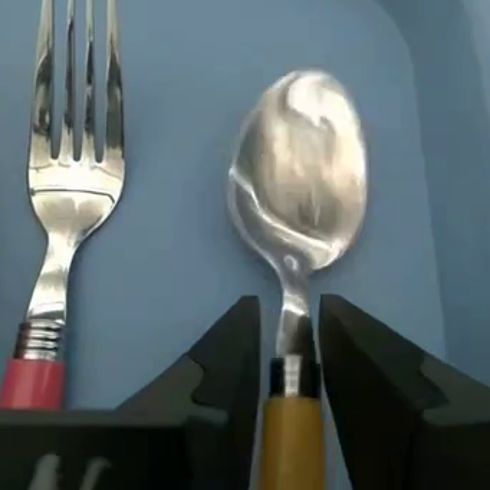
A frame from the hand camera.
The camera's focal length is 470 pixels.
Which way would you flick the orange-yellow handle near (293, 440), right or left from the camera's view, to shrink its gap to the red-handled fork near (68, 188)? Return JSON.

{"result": "left"}

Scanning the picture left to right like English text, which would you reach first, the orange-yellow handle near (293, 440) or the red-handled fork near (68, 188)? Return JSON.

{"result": "the red-handled fork"}

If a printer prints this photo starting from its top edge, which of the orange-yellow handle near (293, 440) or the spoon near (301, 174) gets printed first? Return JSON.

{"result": "the spoon"}

